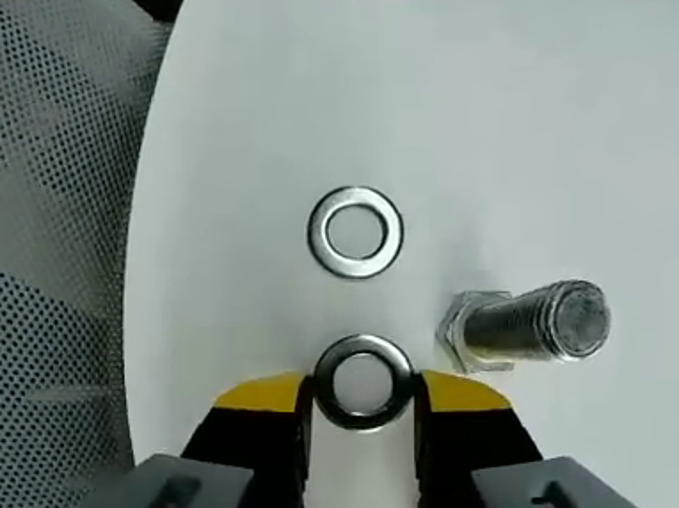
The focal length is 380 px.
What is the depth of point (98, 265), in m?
0.153
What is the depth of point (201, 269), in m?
0.138
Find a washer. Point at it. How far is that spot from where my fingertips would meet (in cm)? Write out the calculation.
Where the fingertips would meet: pixel (381, 363), depth ~ 12.8 cm
Washer: pixel (349, 196), depth ~ 14.8 cm
Ahead = object depth - fingertip depth = 14.8 - 12.8 = 2.0 cm
Right of the fingertips ~ -1.2 cm
Down from the fingertips ~ -6.1 cm
Straight-line distance = sqrt(ahead**2 + right**2 + down**2) = sqrt(2.0**2 + (-1.2)**2 + (-6.1)**2) = 6.5 cm
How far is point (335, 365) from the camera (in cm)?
12.4
